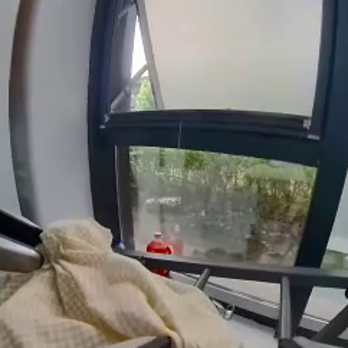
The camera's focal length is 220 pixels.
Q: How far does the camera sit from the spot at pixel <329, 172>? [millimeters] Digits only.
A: 469
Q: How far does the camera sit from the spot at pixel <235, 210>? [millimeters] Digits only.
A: 770
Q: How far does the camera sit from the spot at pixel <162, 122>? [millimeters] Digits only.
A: 795
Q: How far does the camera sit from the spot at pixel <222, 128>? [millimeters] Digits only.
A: 671
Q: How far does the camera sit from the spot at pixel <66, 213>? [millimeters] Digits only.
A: 934
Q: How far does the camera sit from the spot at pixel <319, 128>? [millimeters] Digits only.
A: 492
